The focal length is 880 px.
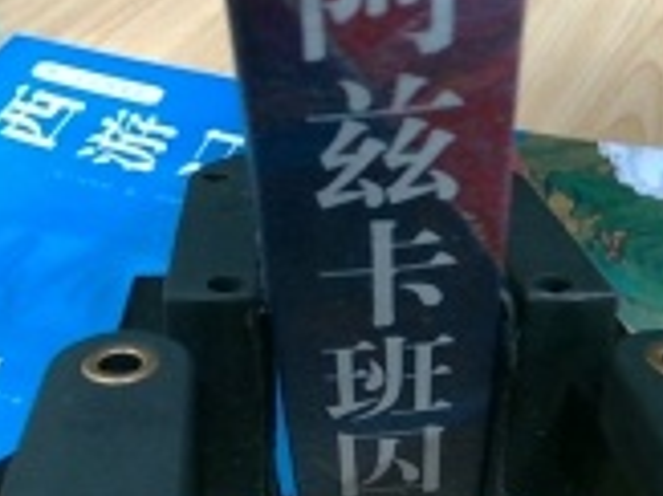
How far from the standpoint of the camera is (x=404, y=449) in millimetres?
84

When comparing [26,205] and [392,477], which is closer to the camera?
[392,477]

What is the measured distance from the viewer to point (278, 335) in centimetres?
7.5

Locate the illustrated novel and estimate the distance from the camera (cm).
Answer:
[372,152], 6.4 cm

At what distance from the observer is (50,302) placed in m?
0.217

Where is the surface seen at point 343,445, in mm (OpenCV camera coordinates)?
(1, 19, 83)

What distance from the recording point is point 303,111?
0.203 feet

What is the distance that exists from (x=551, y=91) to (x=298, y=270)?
28.5cm

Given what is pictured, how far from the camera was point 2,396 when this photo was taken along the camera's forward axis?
0.195m

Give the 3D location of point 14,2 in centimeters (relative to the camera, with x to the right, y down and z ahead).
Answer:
(-15.0, -11.6, 40.9)

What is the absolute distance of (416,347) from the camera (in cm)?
7.7

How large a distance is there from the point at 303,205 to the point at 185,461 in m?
0.021

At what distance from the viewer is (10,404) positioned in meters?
0.194

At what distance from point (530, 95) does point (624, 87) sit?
36mm

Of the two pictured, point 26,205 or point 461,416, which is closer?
point 461,416

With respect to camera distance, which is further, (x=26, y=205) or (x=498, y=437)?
(x=26, y=205)

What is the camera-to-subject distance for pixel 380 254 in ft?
0.232

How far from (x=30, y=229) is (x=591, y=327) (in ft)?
0.619
